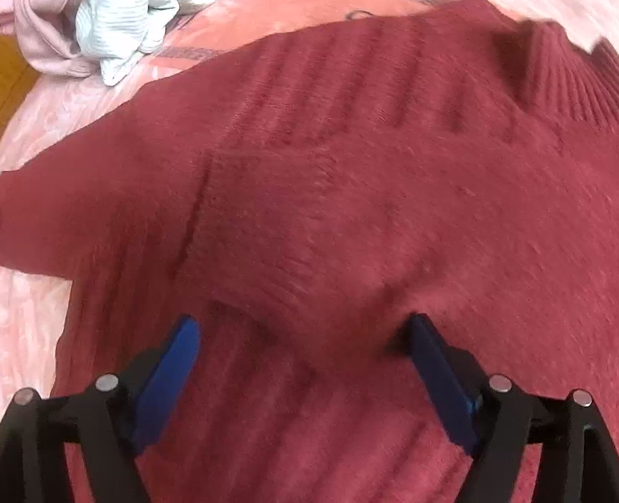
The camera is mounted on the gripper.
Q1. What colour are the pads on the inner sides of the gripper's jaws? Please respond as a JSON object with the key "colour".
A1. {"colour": "blue"}

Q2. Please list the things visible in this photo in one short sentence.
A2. The photo shows a knitted sweater lying on a patterned pink cloth, some bunched pink and white fabric, and the two jaws of a gripper.

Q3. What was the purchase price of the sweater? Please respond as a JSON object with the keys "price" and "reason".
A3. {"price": null, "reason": "The price cannot be determined from the photo."}

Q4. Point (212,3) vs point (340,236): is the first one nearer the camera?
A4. No.

